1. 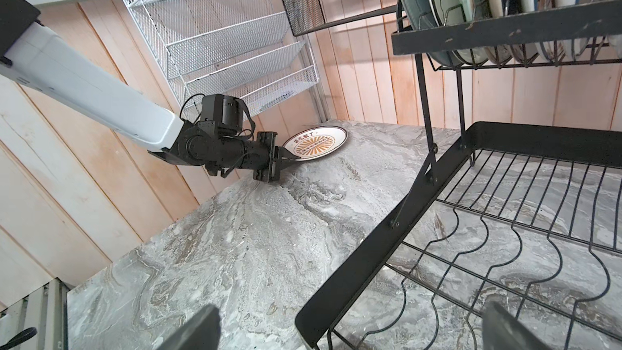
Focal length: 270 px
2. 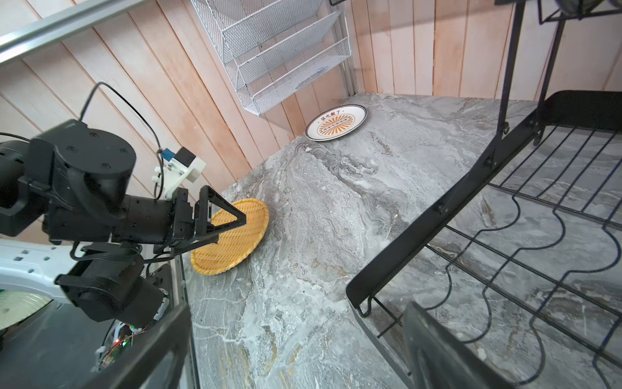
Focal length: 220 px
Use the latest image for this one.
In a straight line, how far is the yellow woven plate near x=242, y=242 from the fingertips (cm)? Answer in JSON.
{"estimate_cm": 35.0}
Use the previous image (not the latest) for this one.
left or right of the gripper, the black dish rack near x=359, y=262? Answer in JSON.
{"estimate": "right"}
